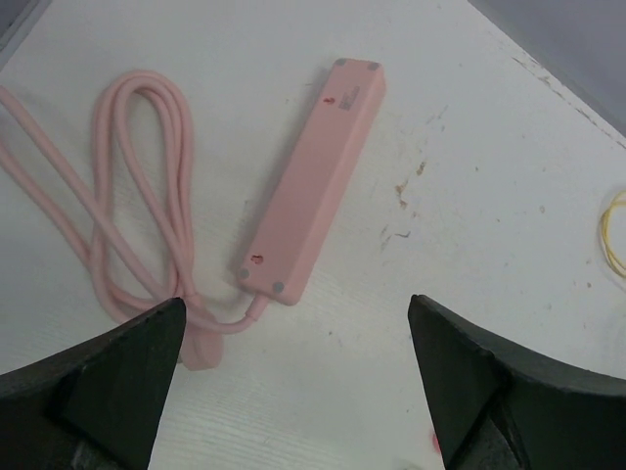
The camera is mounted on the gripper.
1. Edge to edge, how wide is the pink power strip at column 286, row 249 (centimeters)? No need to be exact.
5 centimeters wide.
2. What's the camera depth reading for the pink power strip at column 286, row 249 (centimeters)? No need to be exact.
Approximately 27 centimeters.
